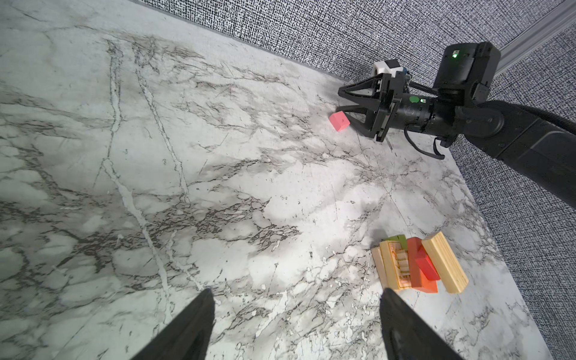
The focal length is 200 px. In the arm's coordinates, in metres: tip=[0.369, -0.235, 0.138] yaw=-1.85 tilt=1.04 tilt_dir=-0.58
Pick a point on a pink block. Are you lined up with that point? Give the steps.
Pink block: at (339, 119)
Going straight down, the gripper lands at: (232, 302)
Error right in the picture ≈ 0.152 m
Error up in the picture ≈ 0.281 m
Picture right, in the arm's axes = (cos(yaw), sin(yaw)) = (cos(-1.85), sin(-1.85)) = (-0.276, -0.961)
Picture up, in the arm's axes = (-sin(yaw), cos(yaw)) = (0.961, -0.276)
Move = error right × picture right + error up × picture up = 0.152 × (-0.276, -0.961) + 0.281 × (0.961, -0.276) = (0.228, -0.224) m
New position = tip + move = (0.369, -0.235) + (0.228, -0.224) = (0.597, -0.459) m
Length of the move = √(0.228² + (-0.224)²) = 0.320 m
Lined up (within 0.02 m)? 0.320 ≥ 0.02, so no
